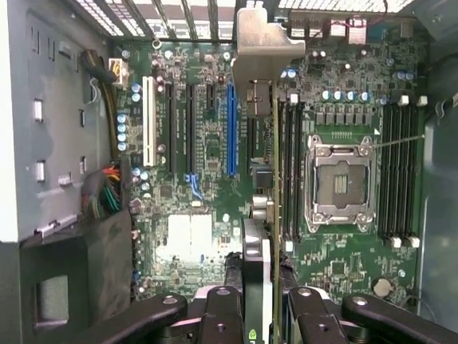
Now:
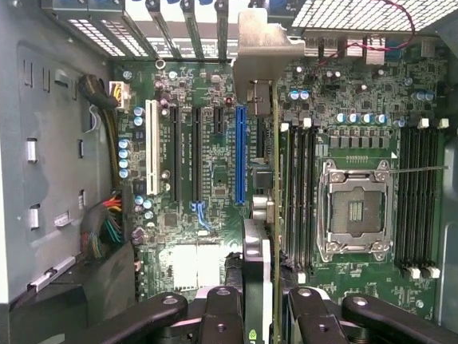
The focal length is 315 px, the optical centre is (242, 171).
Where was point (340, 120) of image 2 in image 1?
[325, 97]
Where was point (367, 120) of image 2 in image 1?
[351, 98]
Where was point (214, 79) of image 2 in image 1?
[207, 58]
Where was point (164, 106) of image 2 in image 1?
[160, 83]
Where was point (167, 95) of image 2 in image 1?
[163, 73]
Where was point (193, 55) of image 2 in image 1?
[187, 36]
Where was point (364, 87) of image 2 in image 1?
[348, 66]
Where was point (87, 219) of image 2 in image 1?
[87, 182]
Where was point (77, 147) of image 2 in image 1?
[79, 116]
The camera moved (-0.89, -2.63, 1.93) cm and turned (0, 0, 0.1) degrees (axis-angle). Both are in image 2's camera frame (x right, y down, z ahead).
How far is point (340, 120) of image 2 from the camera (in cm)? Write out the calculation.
In image 1: (325, 97)
Lens distortion: small
Without the rotation = (325, 97) rotated by (0, 0, -0.1) degrees = (325, 97)
Disparity in y = 97 - 120 = -23 px
Pixels from centre = 97 - 171 = -74 px
Depth = (focal length * move down - pixels from centre * move ahead) / disparity = (315 * (-2.63) - (-74) * 1.93) / (-23) = (-828.45 - (-142.82)) / (-23) = -685.63 / (-23) = 29.8 cm
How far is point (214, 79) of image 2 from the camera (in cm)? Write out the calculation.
In image 1: (207, 58)
Lens distortion: small
Without the rotation = (207, 58) rotated by (0, 0, -0.1) degrees = (207, 58)
Disparity in y = 58 - 79 = -21 px
Pixels from centre = 58 - 171 = -113 px
Depth = (focal length * move down - pixels from centre * move ahead) / disparity = (315 * (-2.63) - (-113) * 1.93) / (-21) = (-828.45 - (-218.09)) / (-21) = -610.36 / (-21) = 29.1 cm
